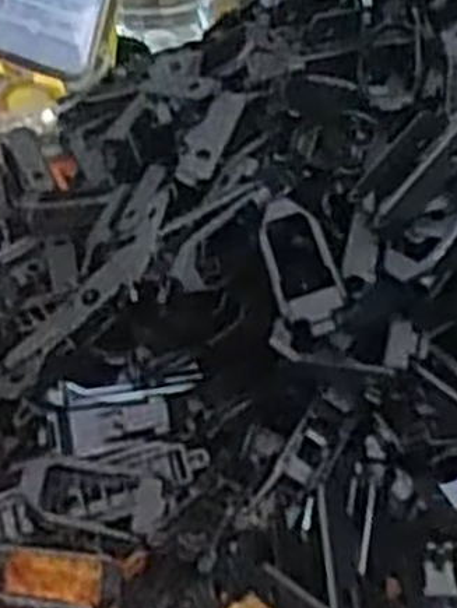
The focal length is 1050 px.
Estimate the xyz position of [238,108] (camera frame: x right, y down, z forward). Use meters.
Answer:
(0.004, -0.075, 0.397)

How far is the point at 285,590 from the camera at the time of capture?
0.320 m

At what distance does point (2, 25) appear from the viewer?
54.1 centimetres

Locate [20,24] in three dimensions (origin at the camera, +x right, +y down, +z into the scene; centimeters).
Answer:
(-11.0, -14.7, 53.7)

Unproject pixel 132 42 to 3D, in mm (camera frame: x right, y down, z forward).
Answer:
(-57, -154, 605)

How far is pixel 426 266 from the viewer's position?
33.8 centimetres

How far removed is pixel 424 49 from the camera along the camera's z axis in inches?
15.20

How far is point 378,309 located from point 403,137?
0.059 meters

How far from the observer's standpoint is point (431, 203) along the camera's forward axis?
0.346 metres

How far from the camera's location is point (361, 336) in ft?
1.186

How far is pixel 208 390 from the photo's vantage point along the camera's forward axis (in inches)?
14.39

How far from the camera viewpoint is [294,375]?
14.09 inches

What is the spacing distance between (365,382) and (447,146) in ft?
0.271

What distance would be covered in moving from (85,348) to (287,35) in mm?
146

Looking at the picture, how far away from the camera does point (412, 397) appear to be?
35.3 cm

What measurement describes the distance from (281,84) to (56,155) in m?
0.185
